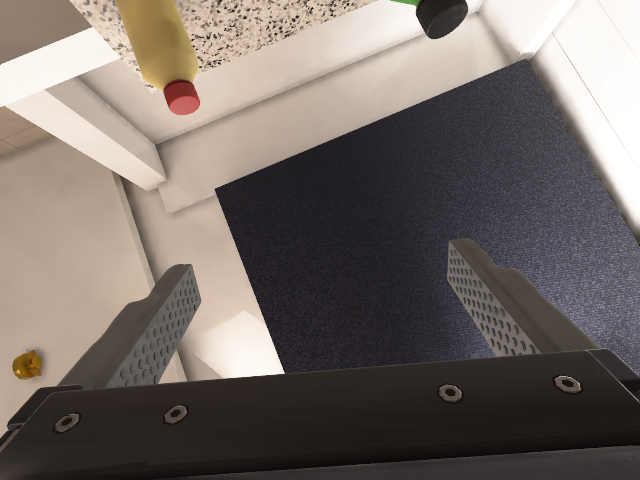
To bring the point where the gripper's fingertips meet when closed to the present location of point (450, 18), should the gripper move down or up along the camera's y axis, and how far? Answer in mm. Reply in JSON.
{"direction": "up", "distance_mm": 184}

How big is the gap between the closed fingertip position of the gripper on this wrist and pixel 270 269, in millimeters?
1298

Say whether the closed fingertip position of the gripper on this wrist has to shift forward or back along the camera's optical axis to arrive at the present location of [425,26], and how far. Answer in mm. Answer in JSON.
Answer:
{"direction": "forward", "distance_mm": 124}

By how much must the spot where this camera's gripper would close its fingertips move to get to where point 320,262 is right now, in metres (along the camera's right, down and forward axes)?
(0.002, 0.074, 1.274)

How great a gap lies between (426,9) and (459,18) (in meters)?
0.029

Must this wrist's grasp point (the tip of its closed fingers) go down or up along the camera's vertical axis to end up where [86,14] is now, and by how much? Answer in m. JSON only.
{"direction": "up", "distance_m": 0.230}

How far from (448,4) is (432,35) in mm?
26

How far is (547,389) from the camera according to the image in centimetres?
6.5

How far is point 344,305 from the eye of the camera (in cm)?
140.3

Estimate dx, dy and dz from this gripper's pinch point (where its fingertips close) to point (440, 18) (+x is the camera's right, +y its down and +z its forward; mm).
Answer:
(90, -181, 115)

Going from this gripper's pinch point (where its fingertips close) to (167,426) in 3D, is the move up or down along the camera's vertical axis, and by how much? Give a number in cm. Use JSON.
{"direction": "down", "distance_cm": 1.9}

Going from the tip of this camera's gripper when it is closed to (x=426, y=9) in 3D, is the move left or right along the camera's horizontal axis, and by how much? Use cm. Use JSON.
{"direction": "right", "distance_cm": 8.1}

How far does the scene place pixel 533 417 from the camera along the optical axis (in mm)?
60

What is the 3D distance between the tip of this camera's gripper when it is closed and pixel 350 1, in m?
0.445

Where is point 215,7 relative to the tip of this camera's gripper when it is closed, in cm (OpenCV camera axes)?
(-11.4, -26.7, 23.8)

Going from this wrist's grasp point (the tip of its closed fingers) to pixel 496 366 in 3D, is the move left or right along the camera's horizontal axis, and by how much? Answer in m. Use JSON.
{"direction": "right", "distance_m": 0.034}

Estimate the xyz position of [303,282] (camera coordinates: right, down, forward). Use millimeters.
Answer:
(-64, 165, 1427)

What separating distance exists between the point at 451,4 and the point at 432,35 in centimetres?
2.7

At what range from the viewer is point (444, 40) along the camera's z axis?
168.8cm

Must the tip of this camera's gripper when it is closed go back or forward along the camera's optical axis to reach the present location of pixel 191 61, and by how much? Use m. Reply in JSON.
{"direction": "forward", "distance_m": 0.169}
